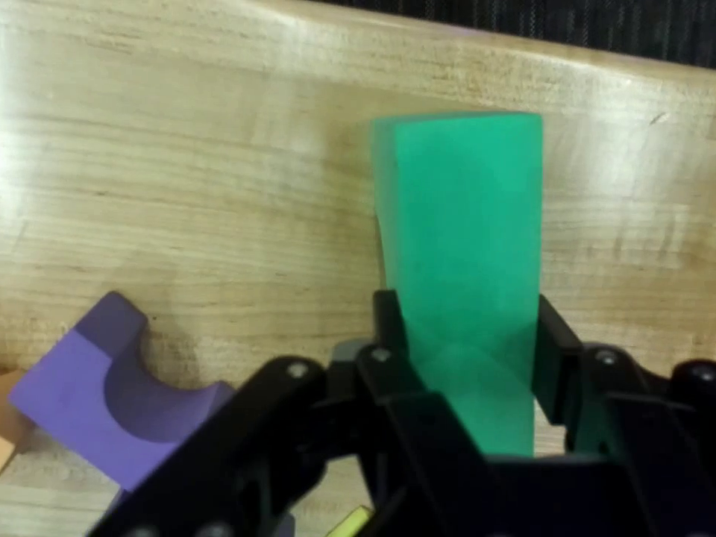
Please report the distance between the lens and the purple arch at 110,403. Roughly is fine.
8 in.
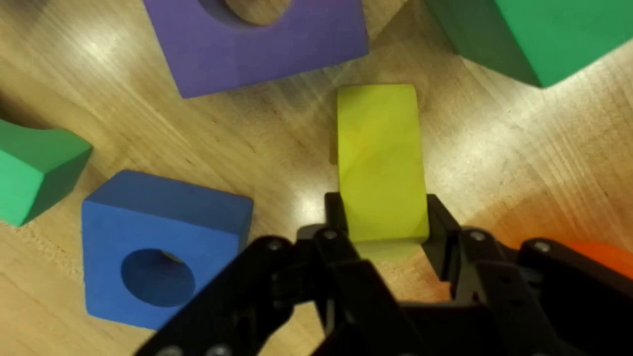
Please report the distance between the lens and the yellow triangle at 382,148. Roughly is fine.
6 in.
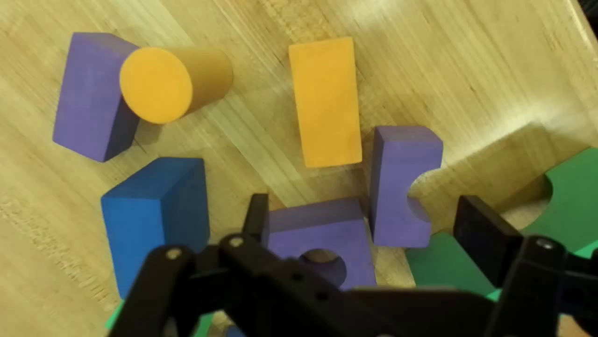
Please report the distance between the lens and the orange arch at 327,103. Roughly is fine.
8 in.
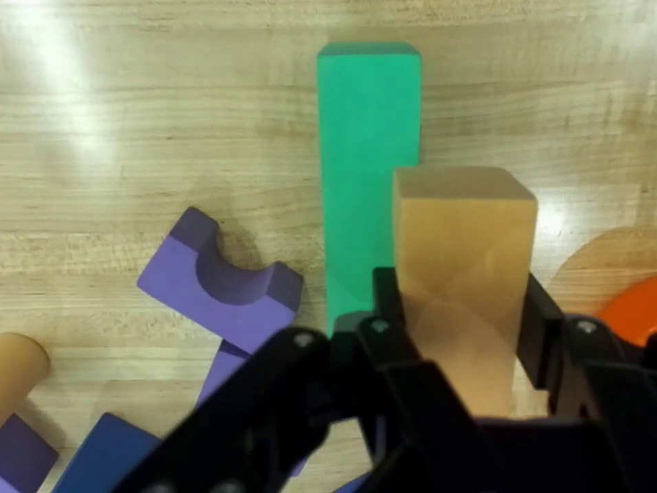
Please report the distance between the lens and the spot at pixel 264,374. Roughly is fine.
4 in.
